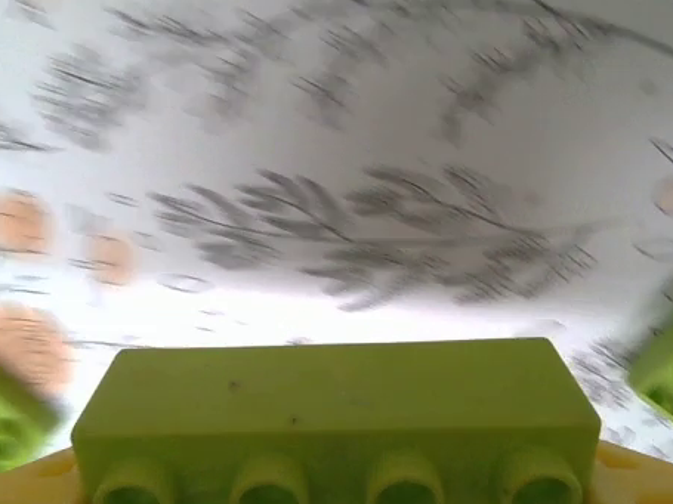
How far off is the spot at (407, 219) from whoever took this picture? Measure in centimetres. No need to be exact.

14 cm

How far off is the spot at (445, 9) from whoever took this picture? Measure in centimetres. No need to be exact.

13 cm

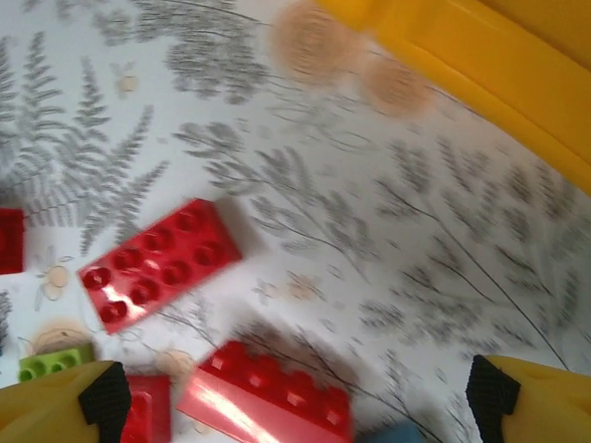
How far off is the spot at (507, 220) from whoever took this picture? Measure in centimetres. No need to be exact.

16 cm

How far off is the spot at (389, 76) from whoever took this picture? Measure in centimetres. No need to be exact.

17 cm

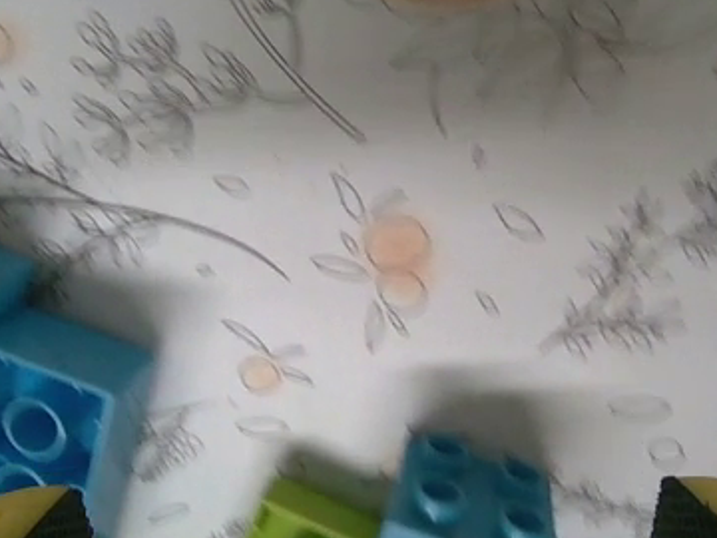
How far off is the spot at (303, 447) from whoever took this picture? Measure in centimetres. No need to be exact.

17 cm

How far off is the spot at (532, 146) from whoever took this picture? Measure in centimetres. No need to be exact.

15 cm

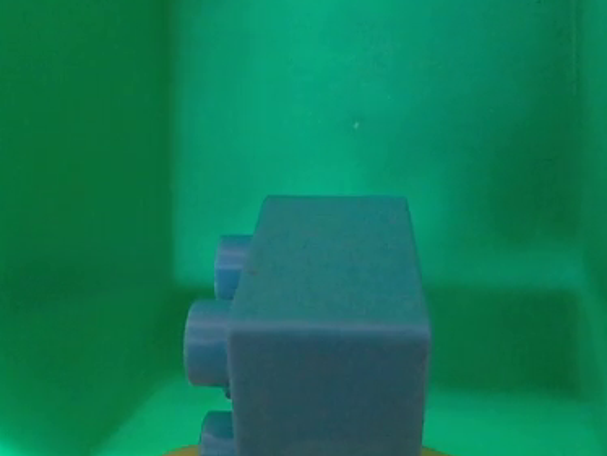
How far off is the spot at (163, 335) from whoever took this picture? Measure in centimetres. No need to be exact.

15 cm

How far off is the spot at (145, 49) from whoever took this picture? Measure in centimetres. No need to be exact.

15 cm

